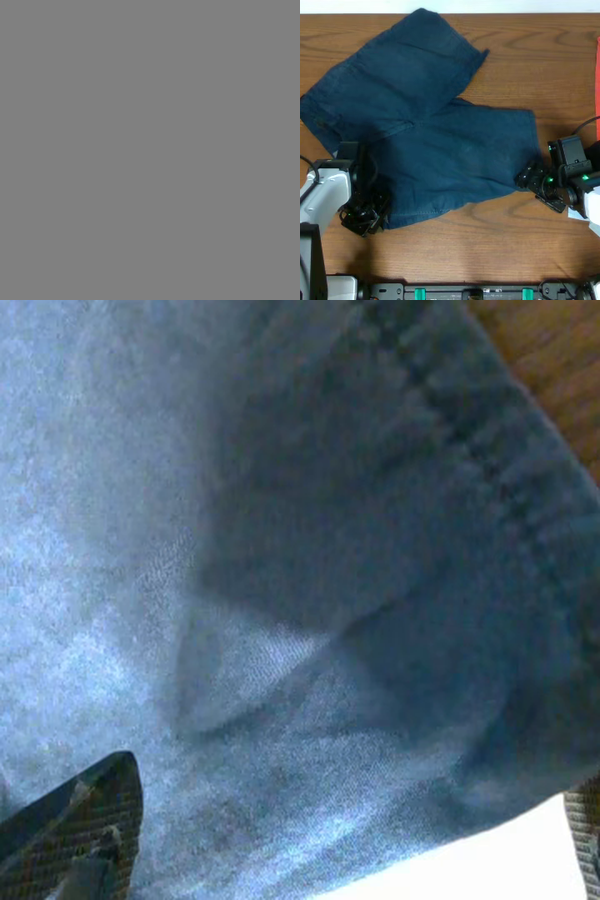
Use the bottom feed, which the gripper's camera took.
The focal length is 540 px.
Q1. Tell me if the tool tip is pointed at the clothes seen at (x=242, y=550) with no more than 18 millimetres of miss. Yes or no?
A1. No.

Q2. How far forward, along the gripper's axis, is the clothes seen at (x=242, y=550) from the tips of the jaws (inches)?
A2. 1.0 inches.

